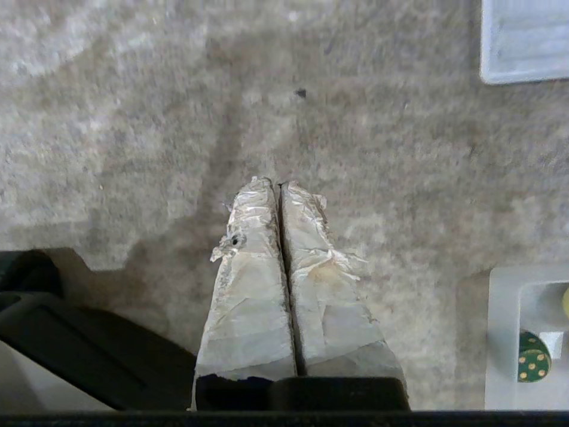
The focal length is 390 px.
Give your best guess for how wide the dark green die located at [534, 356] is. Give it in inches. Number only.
1.5
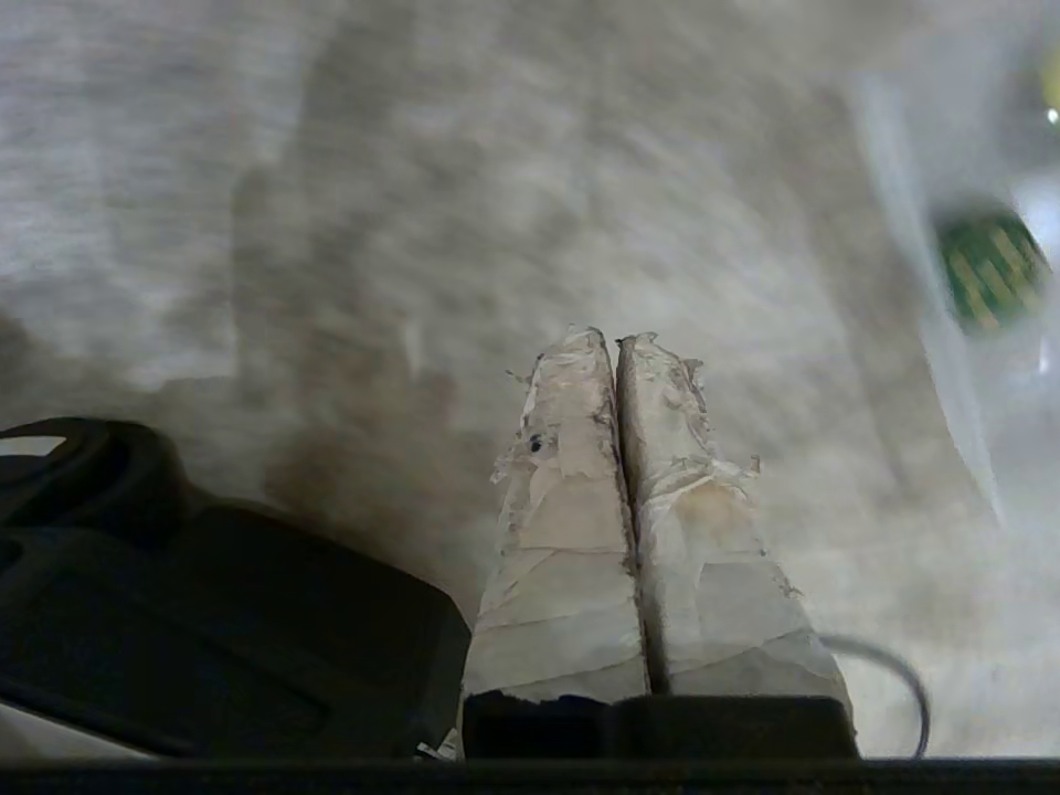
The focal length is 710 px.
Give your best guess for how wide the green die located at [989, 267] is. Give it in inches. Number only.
2.2
